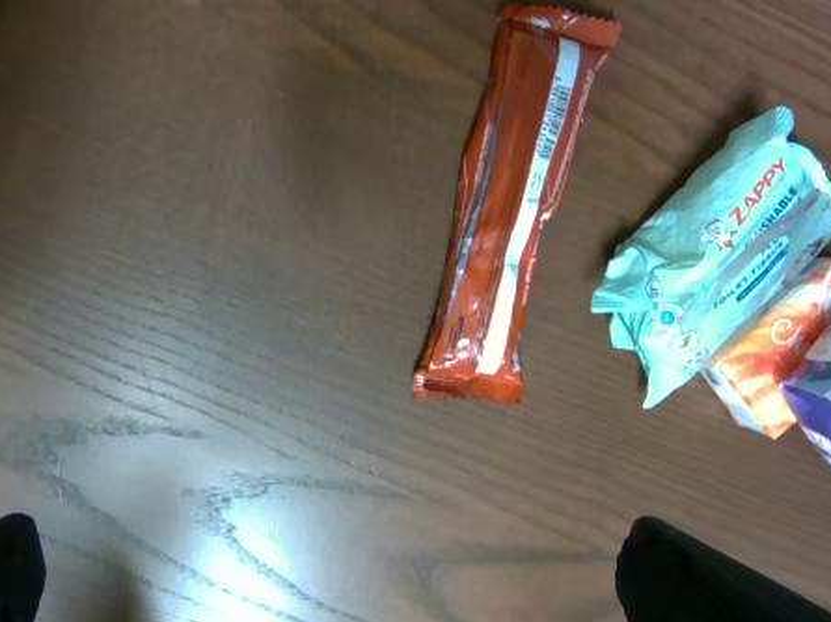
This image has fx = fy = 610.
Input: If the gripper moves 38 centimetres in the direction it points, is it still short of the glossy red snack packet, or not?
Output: no
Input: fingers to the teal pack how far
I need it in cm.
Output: 23.6
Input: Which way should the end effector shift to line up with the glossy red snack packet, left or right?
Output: right
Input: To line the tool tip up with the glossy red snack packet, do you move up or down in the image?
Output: up
